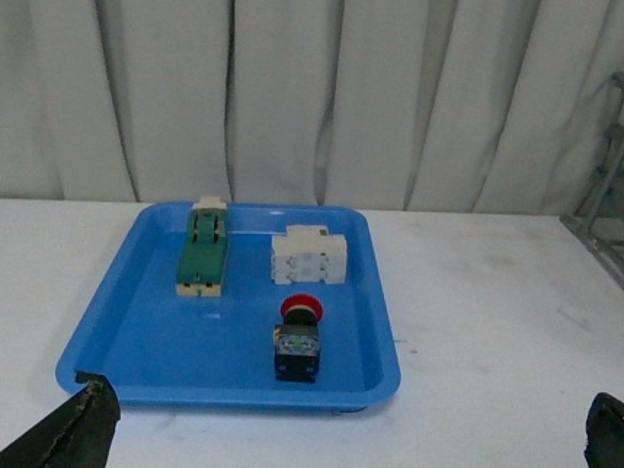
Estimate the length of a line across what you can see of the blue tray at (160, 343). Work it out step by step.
Real size ≈ 26.1 cm
Edges: (92, 299), (385, 311)
Size in pixels = √((385 − 92)² + (311 − 299)²) = 293 px
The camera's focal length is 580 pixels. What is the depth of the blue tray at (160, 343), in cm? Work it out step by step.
Distance from the camera = focal length × real size ÷ size in pixels = 580 × 26.1 ÷ 293 = 51.7 cm
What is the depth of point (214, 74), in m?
0.643
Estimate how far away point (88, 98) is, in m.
0.664
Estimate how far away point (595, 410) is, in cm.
9.9
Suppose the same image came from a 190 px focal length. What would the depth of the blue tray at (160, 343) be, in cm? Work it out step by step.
Distance from the camera = focal length × real size ÷ size in pixels = 190 × 26.1 ÷ 293 = 16.9 cm
